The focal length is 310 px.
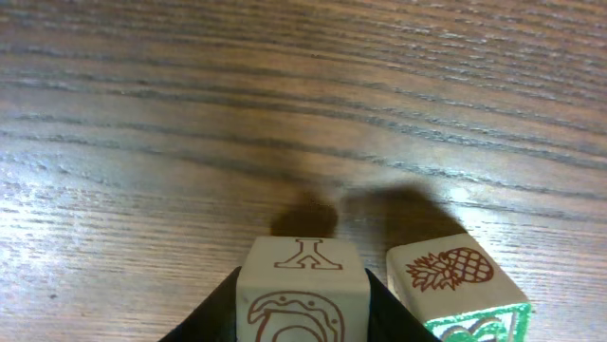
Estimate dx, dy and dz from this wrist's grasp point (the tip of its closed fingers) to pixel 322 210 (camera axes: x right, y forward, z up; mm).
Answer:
(7, 5, 22)

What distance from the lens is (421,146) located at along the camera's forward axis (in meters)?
0.092

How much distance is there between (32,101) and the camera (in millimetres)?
81

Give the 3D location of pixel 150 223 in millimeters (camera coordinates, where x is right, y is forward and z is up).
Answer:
(-48, 98, -17)

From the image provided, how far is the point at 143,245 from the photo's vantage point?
0.332ft

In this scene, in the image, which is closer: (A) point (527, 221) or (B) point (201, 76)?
(B) point (201, 76)

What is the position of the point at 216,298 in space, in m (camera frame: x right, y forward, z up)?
(-0.019, 0.071, -0.030)

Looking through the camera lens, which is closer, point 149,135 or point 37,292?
point 149,135

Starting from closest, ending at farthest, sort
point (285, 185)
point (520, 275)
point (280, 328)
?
1. point (280, 328)
2. point (285, 185)
3. point (520, 275)

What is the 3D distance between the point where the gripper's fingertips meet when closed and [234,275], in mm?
22

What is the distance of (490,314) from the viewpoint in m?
0.082

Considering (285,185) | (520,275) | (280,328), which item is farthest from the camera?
(520,275)

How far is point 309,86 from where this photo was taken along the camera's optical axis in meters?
0.083

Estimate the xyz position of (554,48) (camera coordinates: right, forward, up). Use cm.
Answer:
(6.9, 8.3, 3.3)

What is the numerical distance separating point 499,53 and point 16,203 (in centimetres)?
14.7

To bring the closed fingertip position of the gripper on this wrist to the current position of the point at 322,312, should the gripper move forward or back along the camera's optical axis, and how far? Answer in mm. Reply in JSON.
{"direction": "back", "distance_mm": 22}

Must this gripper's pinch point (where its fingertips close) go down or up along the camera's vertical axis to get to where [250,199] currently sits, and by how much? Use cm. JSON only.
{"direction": "up", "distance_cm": 2.6}

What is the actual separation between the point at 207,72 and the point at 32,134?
2.06 inches

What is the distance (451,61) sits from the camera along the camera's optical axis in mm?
83

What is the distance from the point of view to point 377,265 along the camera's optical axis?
0.362 feet

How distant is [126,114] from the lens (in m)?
0.084

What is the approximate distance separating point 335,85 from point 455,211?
0.195ft

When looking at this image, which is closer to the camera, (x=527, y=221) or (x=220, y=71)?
(x=220, y=71)

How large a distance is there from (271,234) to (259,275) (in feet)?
0.088

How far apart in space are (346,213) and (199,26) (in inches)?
2.70

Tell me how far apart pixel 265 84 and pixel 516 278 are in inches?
4.64

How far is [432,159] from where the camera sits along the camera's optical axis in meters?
0.094
